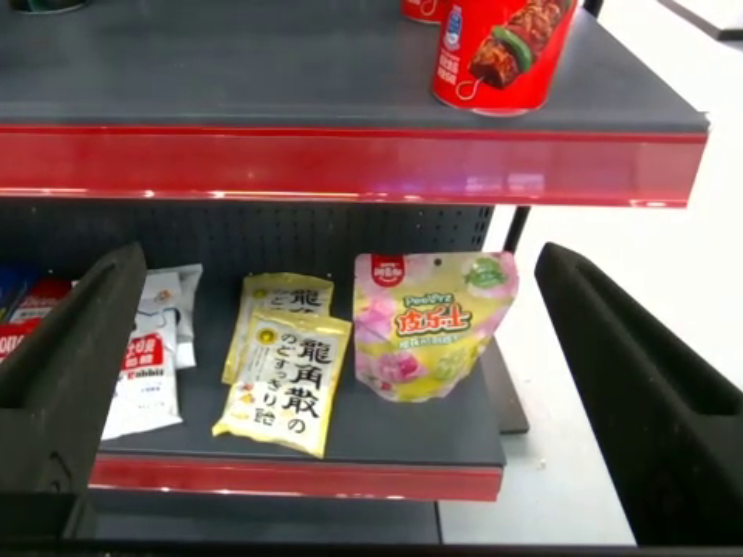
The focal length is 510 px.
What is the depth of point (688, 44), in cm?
256.5
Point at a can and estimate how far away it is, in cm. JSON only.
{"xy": [502, 41], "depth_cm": 25.1}
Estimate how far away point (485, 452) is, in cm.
59.0
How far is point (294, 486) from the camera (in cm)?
58.9
